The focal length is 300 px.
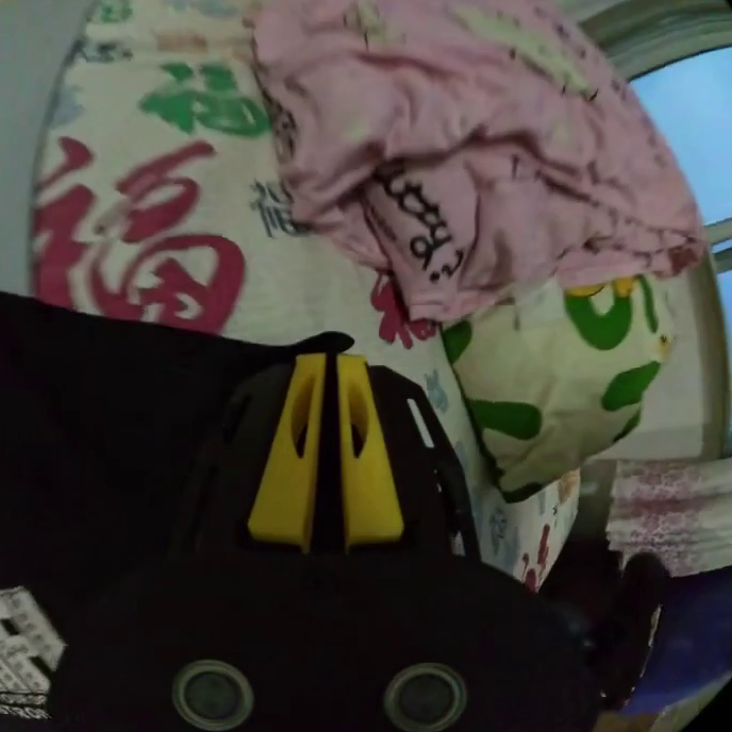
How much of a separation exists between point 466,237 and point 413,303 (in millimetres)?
87

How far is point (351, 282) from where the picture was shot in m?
0.30

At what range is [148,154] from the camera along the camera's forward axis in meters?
0.17

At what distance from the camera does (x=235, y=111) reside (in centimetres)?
23.3

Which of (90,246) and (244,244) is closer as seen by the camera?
(90,246)

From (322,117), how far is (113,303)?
232mm

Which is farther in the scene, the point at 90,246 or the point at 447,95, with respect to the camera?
the point at 447,95

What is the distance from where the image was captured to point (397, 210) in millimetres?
272

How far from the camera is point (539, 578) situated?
21.22 inches

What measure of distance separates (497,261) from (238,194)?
262 millimetres

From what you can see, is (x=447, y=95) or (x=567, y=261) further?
(x=567, y=261)

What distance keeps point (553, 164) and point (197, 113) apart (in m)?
0.37

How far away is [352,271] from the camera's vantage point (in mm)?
303

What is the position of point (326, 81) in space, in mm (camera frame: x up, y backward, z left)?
(273, -204, 29)

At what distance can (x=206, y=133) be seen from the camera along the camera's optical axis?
211 millimetres

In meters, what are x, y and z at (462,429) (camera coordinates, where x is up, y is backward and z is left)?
(-0.085, -0.387, -0.129)

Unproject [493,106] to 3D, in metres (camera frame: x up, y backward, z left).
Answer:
(0.243, -0.206, -0.132)

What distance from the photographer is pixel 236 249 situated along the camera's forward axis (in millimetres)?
221

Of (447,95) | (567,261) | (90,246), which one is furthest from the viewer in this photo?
(567,261)

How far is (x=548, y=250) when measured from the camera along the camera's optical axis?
0.924 feet

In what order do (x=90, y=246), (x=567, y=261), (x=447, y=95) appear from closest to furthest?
(x=90, y=246), (x=447, y=95), (x=567, y=261)

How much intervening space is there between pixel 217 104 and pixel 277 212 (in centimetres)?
16.0

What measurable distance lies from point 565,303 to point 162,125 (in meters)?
0.47
